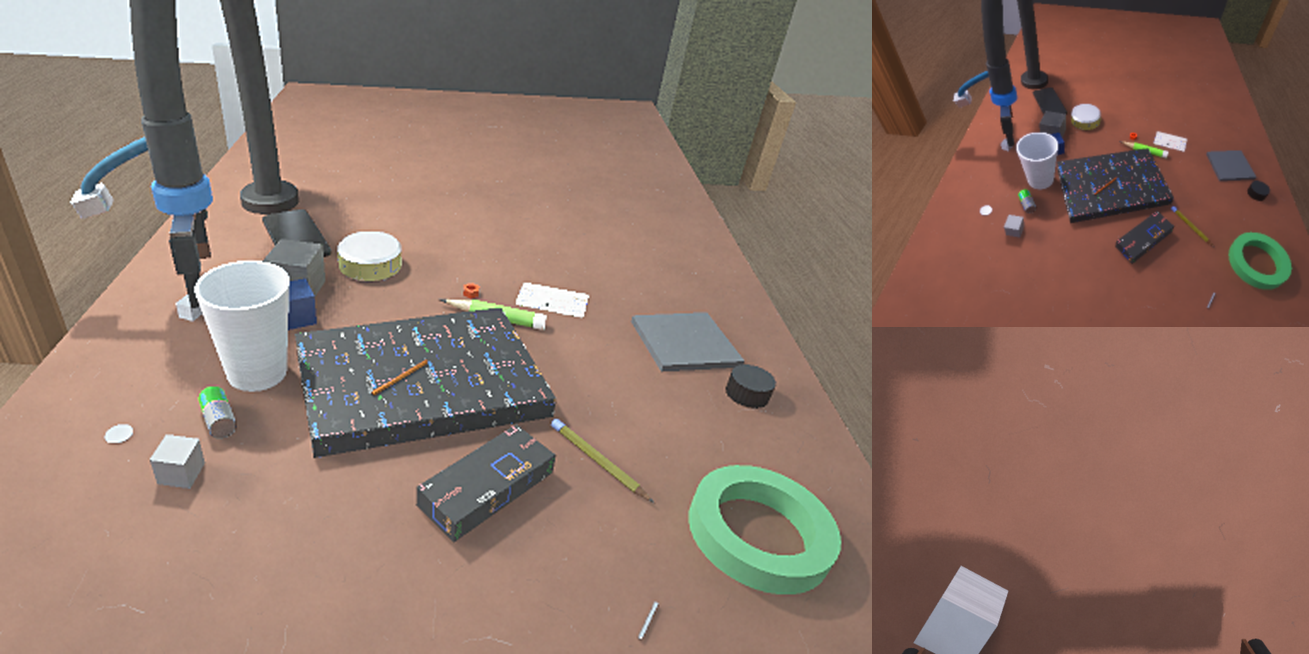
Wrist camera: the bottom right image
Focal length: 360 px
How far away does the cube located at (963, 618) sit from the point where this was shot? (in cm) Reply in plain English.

The cube located at (963, 618) sits 11.8 cm from the camera.

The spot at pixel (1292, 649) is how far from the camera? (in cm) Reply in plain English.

The z-distance from the camera to the spot at pixel (1292, 649) is 15.3 cm.

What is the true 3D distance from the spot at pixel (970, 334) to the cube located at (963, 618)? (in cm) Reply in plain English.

The distance from the spot at pixel (970, 334) to the cube located at (963, 618) is 9.2 cm.

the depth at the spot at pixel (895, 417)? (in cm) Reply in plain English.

The spot at pixel (895, 417) is at a depth of 11.8 cm.

